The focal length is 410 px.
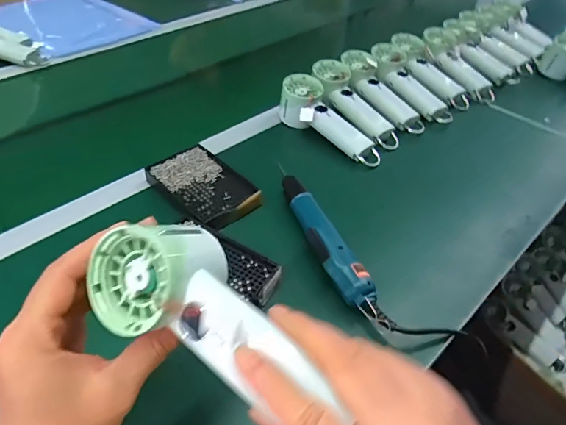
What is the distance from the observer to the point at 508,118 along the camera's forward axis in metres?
0.72

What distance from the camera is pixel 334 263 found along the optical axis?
42.2 cm

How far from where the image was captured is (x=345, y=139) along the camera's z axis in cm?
60.8

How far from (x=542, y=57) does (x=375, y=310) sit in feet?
2.48

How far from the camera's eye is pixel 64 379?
22.6 centimetres

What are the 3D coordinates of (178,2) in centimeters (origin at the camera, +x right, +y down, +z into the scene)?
(-35.4, -70.9, 139.1)

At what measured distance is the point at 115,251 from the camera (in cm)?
25.3

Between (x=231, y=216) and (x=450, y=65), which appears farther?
(x=450, y=65)

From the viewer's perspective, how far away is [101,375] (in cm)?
23.6

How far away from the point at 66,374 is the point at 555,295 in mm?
1089

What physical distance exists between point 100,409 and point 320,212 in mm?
318

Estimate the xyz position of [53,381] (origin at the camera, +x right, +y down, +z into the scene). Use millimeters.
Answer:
(-124, 91, 222)

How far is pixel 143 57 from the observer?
1.64 meters

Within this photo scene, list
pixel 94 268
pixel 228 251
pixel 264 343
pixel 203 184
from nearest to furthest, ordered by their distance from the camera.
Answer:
pixel 264 343, pixel 94 268, pixel 228 251, pixel 203 184

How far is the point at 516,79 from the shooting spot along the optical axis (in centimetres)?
77.7

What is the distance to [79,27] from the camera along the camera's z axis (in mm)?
1027

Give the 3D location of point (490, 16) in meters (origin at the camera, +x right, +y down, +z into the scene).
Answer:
(0.459, -0.433, 0.910)

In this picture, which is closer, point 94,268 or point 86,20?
point 94,268

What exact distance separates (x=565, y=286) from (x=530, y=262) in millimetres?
93

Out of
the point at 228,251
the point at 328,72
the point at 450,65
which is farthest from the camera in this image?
the point at 450,65

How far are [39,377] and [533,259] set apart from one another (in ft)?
3.57

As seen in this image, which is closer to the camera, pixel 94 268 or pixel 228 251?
pixel 94 268

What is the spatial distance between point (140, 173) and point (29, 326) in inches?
13.96
